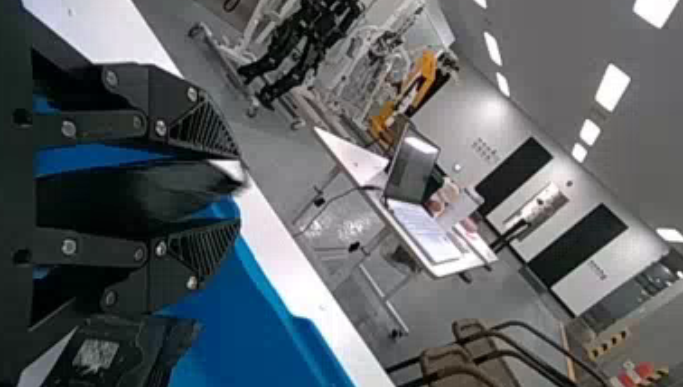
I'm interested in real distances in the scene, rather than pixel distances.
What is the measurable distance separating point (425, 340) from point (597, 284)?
283.07 inches

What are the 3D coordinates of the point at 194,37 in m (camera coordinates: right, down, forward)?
(-1.307, -1.396, 3.533)

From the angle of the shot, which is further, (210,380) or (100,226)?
(210,380)

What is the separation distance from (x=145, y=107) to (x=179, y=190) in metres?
0.032

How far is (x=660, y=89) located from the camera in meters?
3.611

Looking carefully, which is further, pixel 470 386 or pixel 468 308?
pixel 468 308

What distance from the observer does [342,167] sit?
1.168 m

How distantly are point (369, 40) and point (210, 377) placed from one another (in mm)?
4907

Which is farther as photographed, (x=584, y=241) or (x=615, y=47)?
(x=584, y=241)

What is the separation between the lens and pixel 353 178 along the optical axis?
44.70 inches

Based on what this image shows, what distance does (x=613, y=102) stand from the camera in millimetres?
4597

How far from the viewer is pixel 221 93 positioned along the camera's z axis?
9.972 feet

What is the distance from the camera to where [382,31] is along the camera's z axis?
4.561m

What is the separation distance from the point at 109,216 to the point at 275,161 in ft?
8.860

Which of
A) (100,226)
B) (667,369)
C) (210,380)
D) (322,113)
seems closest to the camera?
(100,226)

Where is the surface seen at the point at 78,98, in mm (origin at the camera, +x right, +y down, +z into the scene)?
(-78, -28, 120)

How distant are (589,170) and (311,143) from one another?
20.635ft

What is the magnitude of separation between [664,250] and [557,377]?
325.49 inches

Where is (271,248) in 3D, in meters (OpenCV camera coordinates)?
(-0.075, 0.060, 0.434)

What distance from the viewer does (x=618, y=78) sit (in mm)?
4013

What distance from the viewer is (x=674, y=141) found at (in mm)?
4138

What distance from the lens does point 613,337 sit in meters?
6.546

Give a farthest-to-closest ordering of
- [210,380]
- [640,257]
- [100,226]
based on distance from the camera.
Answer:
[640,257] > [210,380] > [100,226]
